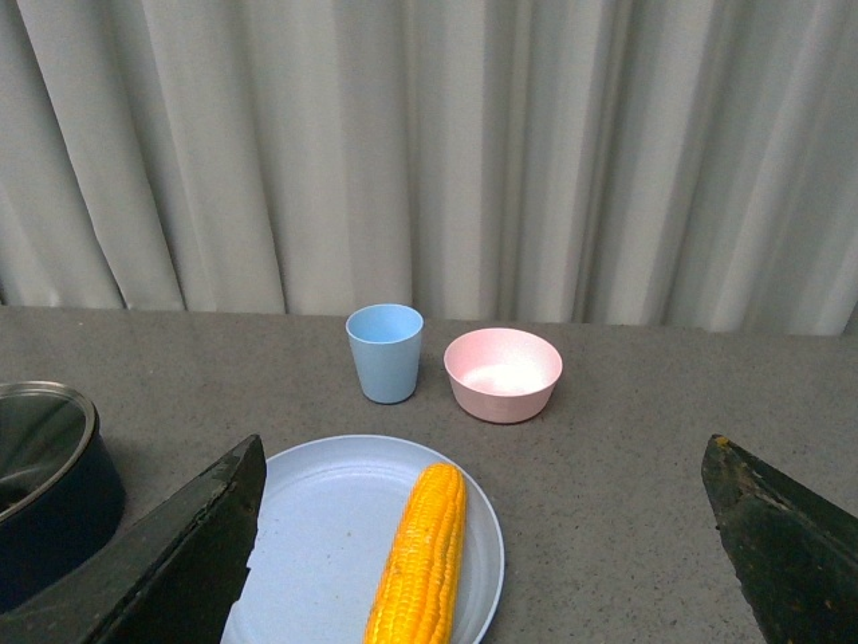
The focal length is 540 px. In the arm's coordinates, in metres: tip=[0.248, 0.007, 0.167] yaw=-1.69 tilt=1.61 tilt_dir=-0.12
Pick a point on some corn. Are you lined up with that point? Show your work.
Corn: at (422, 553)
Going straight down, the gripper lands: below the image
Offset right in the image: about -0.019 m
Offset up in the image: about 0.158 m
Image right, in the arm's axes = (cos(yaw), sin(yaw)) = (cos(-1.69), sin(-1.69)) = (-0.119, -0.993)
Image up, in the arm's axes = (-sin(yaw), cos(yaw)) = (0.993, -0.119)
Move = offset right * image right + offset up * image up = -0.019 * (-0.119, -0.993) + 0.158 * (0.993, -0.119) = (0.159, 0.000) m
Target = tip + move = (0.248, 0.007) + (0.159, 0.000) = (0.407, 0.007) m
Length of the move = sqrt(0.159^2 + 0.000^2) = 0.159 m
Lined up (within 0.02 m)? 0.159 >= 0.02, so no
